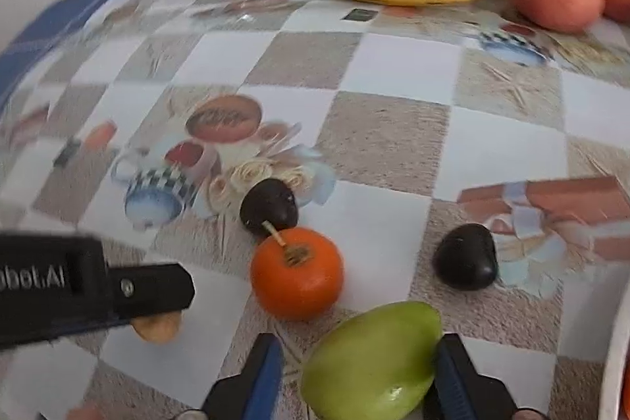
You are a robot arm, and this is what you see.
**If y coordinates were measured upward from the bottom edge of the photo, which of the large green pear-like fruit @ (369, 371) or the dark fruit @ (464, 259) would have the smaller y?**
the large green pear-like fruit

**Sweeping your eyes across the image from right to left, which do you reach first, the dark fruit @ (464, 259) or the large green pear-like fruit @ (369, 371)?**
the dark fruit

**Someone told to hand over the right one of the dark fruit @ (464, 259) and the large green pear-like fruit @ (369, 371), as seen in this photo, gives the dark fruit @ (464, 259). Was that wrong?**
no

